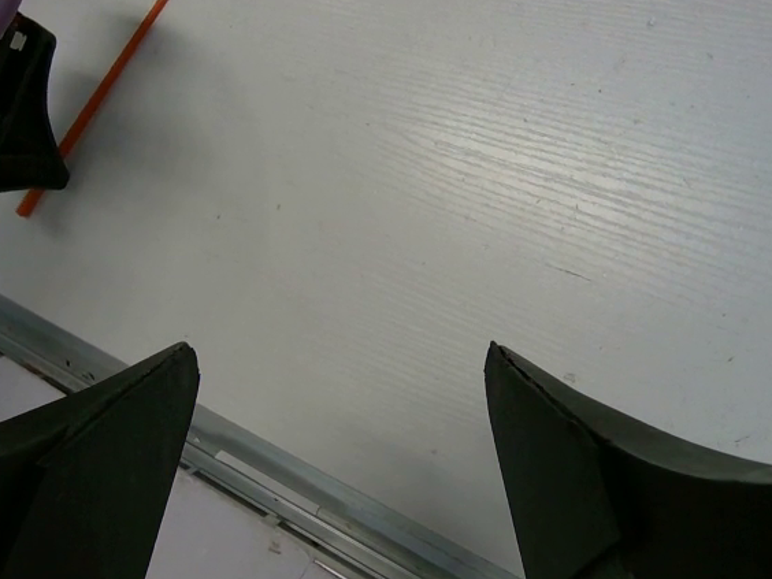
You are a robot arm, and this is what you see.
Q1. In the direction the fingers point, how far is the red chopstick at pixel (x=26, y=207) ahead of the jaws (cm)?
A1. 21.3

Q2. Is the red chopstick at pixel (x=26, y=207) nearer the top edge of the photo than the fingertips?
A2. yes

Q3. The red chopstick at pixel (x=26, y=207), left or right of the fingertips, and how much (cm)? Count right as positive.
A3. -24.1

